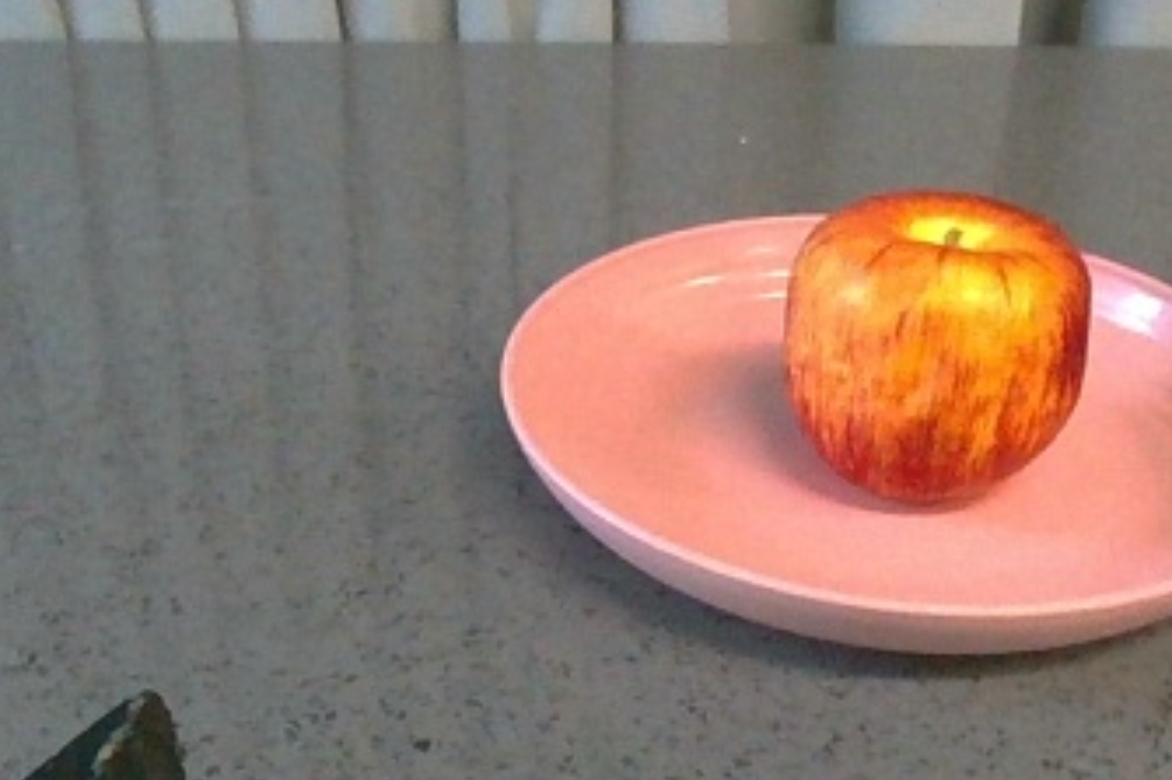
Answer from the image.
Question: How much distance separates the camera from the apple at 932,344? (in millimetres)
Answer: Depth: 292 millimetres.

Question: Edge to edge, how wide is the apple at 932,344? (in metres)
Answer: Close to 0.066 metres.

